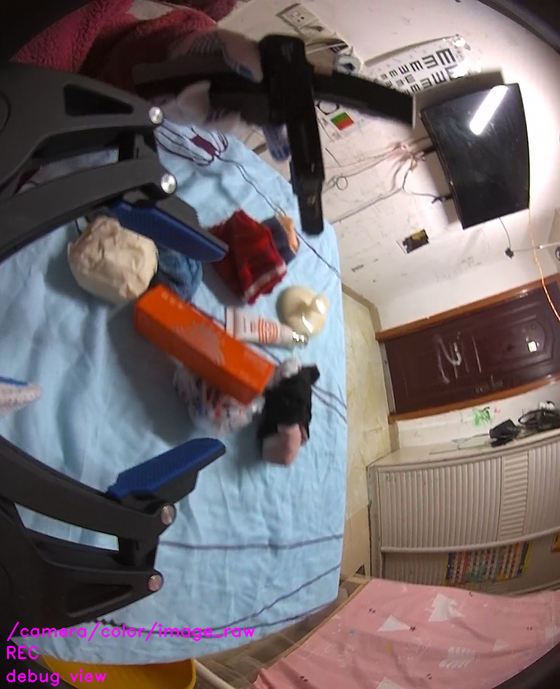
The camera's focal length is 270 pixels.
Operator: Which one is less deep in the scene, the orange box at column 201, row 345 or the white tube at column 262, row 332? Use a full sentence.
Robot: Weighing the orange box at column 201, row 345 against the white tube at column 262, row 332 for camera distance, the nearer is the orange box.
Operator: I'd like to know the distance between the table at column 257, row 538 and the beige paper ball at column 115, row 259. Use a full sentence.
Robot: The distance of the table at column 257, row 538 from the beige paper ball at column 115, row 259 is about 222 mm.
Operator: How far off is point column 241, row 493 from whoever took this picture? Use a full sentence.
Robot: Point column 241, row 493 appears at a camera distance of 179 mm.
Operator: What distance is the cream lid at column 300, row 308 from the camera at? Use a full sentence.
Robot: The estimated depth of the cream lid at column 300, row 308 from the camera is 274 mm.
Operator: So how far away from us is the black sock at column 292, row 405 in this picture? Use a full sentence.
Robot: As far as I can tell, the black sock at column 292, row 405 is 200 mm from the camera.
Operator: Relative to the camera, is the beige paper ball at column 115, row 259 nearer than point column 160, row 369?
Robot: Yes
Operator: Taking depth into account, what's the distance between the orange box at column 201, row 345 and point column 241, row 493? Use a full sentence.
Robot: The segment joining the orange box at column 201, row 345 and point column 241, row 493 has a length of 119 mm.
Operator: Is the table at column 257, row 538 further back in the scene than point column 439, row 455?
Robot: No
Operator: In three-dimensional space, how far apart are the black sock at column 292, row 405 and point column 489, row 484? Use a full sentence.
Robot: Going straight from the black sock at column 292, row 405 to point column 489, row 484 covers 1866 mm.
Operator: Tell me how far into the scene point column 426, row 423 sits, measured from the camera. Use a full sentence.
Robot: The depth of point column 426, row 423 is 2135 mm.
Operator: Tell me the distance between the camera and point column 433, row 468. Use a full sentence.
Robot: The distance between the lens and point column 433, row 468 is 1502 mm.
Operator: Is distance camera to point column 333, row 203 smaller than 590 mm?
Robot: No
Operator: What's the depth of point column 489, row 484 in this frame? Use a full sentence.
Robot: As far as I can tell, point column 489, row 484 is 1198 mm from the camera.
